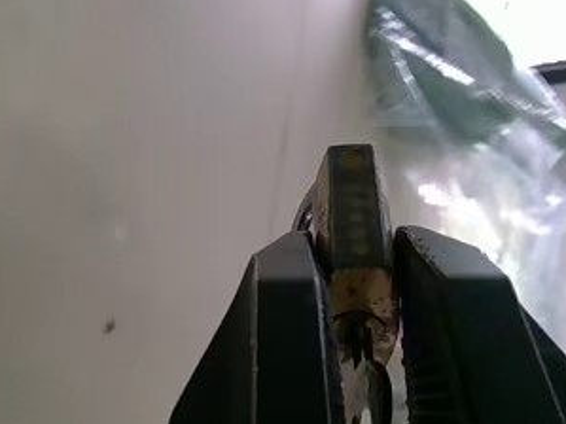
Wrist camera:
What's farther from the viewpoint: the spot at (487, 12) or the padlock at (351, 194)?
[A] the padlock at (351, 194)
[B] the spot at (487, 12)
[B] the spot at (487, 12)
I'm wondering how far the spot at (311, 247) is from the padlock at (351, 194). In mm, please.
9 millimetres
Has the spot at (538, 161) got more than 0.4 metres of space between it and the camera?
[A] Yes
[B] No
[A] Yes
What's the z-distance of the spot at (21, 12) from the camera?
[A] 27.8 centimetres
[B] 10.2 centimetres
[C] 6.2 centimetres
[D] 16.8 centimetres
[D] 16.8 centimetres
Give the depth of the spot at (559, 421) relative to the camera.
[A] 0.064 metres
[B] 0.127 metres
[A] 0.064 metres
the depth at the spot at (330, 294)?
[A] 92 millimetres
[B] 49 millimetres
[A] 92 millimetres
